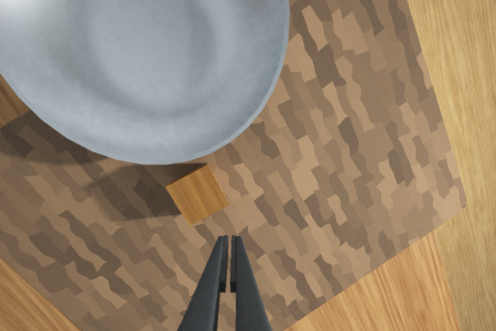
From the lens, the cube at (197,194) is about 14.3 centimetres away.
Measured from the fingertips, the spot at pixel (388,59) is 21.1 centimetres away.
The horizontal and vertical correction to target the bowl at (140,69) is 6.7 centimetres left and 8.2 centimetres up.
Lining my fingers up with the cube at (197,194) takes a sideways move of 2.4 centimetres left.
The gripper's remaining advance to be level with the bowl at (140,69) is 9.1 centimetres.
